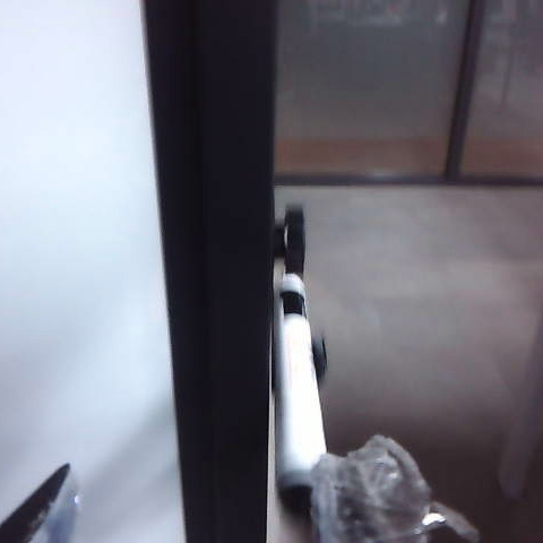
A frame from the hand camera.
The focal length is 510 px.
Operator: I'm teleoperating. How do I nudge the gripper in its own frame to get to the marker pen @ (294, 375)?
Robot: Right 0.025m; down 0.044m; forward 0.073m.
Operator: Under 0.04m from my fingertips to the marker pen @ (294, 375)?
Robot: No.
